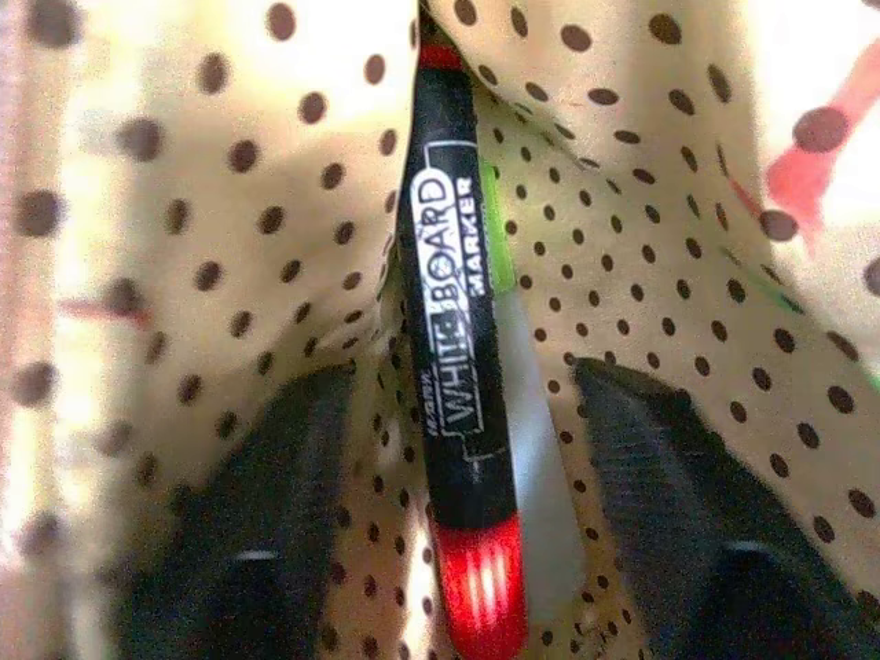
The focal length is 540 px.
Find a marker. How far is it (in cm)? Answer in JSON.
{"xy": [442, 220], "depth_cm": 10.8}
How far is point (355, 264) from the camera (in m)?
0.10
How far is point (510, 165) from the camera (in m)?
0.13
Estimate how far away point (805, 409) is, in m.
0.09
